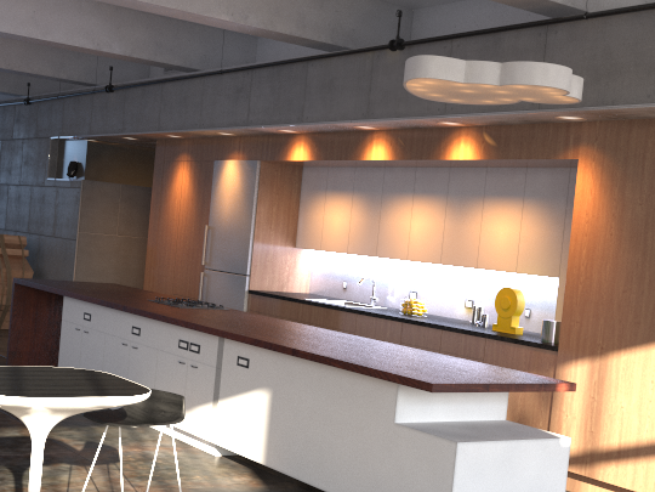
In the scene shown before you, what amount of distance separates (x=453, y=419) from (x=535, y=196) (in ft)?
10.3

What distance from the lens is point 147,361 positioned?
878 centimetres

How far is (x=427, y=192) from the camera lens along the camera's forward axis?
33.3 feet

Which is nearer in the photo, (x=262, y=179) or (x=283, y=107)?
(x=283, y=107)

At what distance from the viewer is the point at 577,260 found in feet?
25.8

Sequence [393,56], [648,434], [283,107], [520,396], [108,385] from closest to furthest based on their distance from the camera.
[108,385] < [648,434] < [520,396] < [393,56] < [283,107]

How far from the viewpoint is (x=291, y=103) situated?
405 inches

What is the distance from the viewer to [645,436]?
7261 millimetres

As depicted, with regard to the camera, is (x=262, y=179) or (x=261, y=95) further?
(x=262, y=179)

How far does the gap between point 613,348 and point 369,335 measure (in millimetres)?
2809

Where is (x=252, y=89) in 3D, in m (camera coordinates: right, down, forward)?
(-0.75, -1.57, 10.88)

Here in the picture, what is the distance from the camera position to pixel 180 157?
13123mm

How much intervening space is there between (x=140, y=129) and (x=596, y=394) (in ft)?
23.6

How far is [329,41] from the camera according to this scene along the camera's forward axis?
394 inches

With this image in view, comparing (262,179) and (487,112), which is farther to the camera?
(262,179)

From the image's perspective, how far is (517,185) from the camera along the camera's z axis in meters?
9.21

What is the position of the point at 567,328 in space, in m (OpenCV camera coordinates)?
(1.77, 0.61, 7.91)

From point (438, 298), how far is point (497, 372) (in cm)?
370

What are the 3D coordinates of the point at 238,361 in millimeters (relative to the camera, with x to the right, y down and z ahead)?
(-634, 821, 7618)

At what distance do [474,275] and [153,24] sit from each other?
15.9ft

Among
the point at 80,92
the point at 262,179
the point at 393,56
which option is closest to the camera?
the point at 393,56

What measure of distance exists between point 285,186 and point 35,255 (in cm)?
533

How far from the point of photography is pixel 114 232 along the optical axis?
14613 mm
